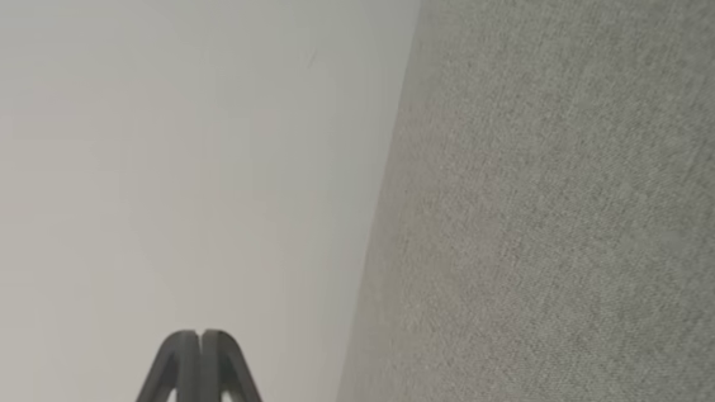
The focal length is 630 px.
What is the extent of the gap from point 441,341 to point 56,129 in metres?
0.427

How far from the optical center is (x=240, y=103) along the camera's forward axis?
59.8 cm

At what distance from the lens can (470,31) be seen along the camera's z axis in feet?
0.970

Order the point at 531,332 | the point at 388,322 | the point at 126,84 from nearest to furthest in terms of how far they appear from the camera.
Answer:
the point at 531,332
the point at 388,322
the point at 126,84

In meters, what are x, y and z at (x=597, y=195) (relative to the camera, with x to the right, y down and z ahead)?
(0.068, -0.001, 0.209)

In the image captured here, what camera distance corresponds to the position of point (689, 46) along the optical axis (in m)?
0.180

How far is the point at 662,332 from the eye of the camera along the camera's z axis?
18.4 cm

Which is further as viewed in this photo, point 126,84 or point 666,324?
point 126,84

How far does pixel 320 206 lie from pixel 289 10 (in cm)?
19.5

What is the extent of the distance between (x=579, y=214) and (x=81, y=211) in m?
0.502

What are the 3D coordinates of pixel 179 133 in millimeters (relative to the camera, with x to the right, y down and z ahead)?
(-170, -66, 591)

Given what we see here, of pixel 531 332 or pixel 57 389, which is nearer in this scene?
pixel 531 332

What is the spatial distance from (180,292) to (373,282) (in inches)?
12.18

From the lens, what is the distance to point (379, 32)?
2.008 ft

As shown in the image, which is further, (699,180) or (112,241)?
(112,241)

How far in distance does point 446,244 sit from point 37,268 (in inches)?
18.42

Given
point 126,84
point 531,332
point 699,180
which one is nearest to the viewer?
point 699,180

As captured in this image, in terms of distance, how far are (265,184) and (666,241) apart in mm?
482

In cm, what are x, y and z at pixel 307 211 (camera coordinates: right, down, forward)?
(-5.2, 1.1, 65.9)

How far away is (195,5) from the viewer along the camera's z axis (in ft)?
1.827

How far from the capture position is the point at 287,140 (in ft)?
2.050

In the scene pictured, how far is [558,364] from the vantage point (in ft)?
0.726

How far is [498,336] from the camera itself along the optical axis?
0.838 feet
